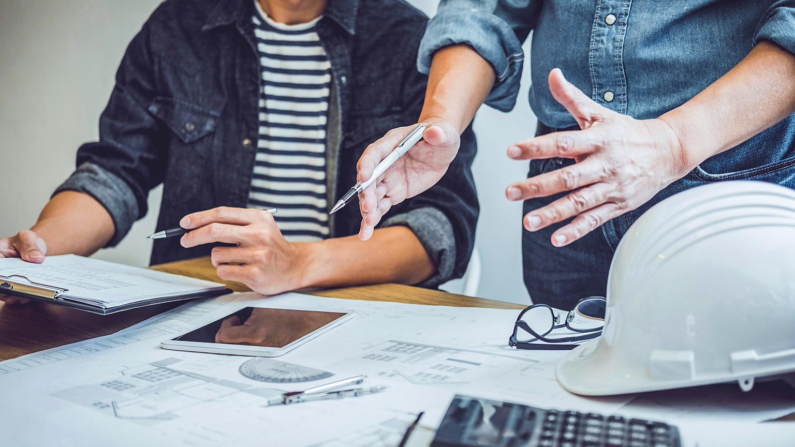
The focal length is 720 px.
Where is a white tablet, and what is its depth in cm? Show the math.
Location: (259, 331)
Edges: (162, 345), (353, 313)
Apparent size = √((353 - 162)² + (345 - 313)²) = 194 px
Actual size ≈ 18.5 cm
Distance = focal length × actual size / apparent size = 720 × 18.5 / 194 = 68.7 cm
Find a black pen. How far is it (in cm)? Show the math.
Location: (183, 232)
Edges: (146, 238), (277, 209)
Apparent size = √((277 - 146)² + (238 - 209)²) = 134 px
Actual size ≈ 15.2 cm
Distance = focal length × actual size / apparent size = 720 × 15.2 / 134 = 81.7 cm
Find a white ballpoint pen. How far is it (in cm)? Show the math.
Location: (383, 165)
Edges: (328, 213), (425, 125)
Apparent size = √((425 - 328)² + (213 - 125)²) = 131 px
Actual size ≈ 12.5 cm
Distance = focal length × actual size / apparent size = 720 × 12.5 / 131 = 68.7 cm
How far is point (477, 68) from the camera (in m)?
0.821
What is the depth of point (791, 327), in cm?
49.3
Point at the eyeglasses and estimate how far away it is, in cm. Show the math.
Location: (550, 321)
Edges: (510, 336), (603, 314)
Apparent size = √((603 - 510)² + (336 - 314)²) = 96 px
Actual size ≈ 9.2 cm
Distance = focal length × actual size / apparent size = 720 × 9.2 / 96 = 69.0 cm
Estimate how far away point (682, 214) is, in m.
0.521
